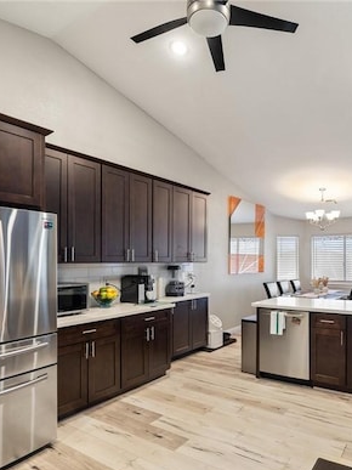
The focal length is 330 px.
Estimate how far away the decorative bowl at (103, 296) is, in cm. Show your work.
Edge pixels: (94, 302), (118, 288)
Actual size ≈ 28.9 cm
Apparent size = √((118 − 94)² + (302 − 288)²) = 28 px
Depth = focal length × actual size / apparent size = 330 × 28.9 / 28 = 340.6 cm
